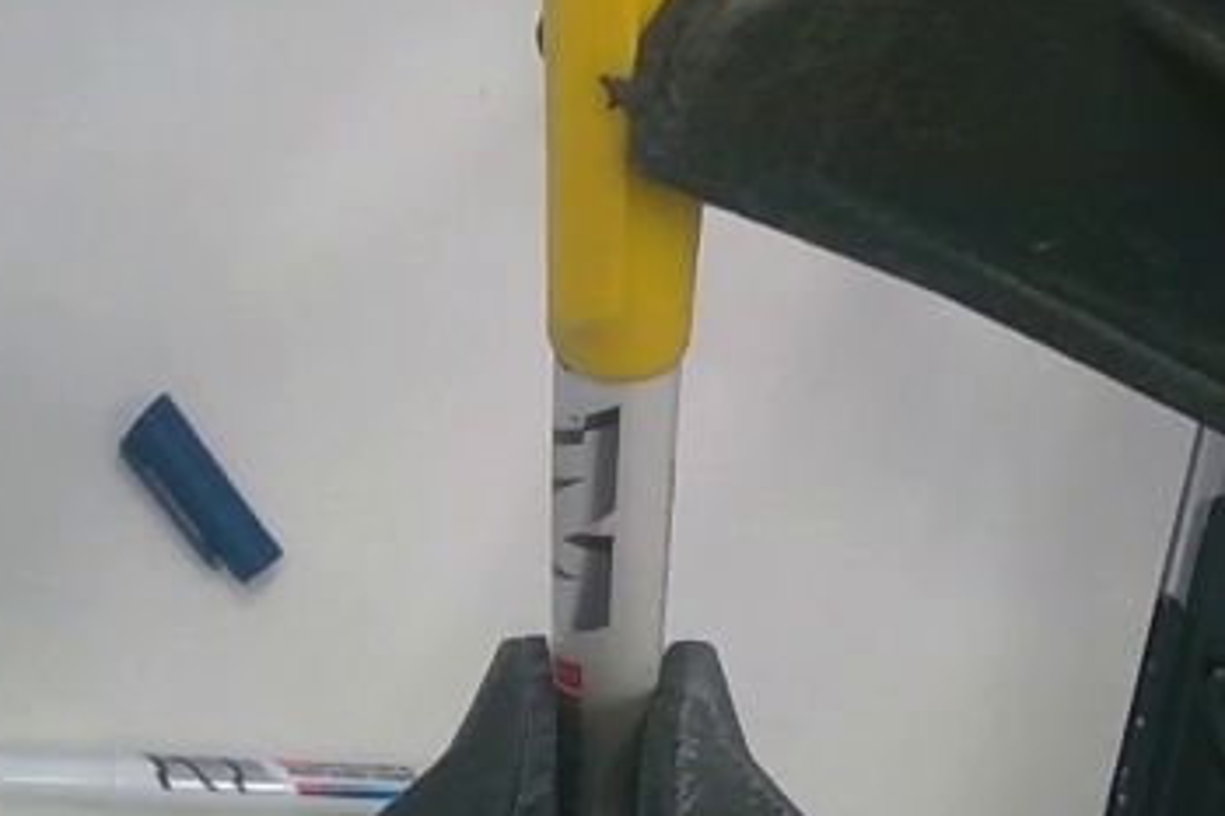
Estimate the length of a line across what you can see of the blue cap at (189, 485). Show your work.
Actual size ≈ 3.9 cm
Opposite edges: (139, 418), (256, 575)
Size in the image = √((256 − 139)² + (575 − 418)²) = 196 px
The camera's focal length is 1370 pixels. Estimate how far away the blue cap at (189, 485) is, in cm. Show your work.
Distance from the camera = focal length × actual size / size in the image = 1370 × 3.9 / 196 = 27.3 cm
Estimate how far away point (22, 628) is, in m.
0.254
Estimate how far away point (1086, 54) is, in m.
0.092
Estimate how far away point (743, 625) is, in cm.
37.2
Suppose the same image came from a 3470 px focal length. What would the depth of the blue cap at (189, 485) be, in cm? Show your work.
Distance from the camera = focal length × actual size / size in the image = 3470 × 3.9 / 196 = 69.0 cm
